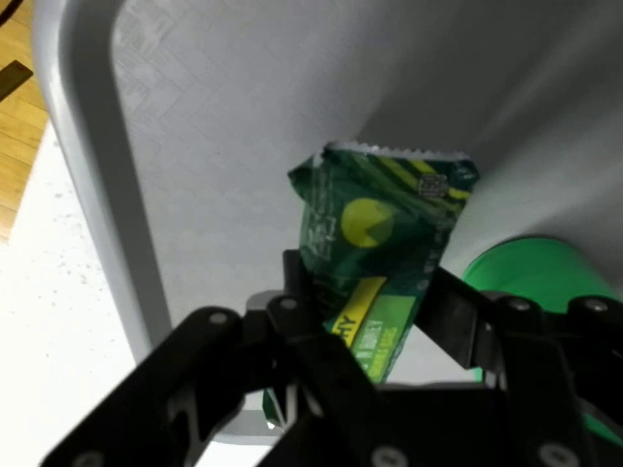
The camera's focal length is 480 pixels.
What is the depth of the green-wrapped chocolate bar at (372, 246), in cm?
14.0
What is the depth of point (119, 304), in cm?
23.6
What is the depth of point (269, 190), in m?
0.203
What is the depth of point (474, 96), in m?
0.173
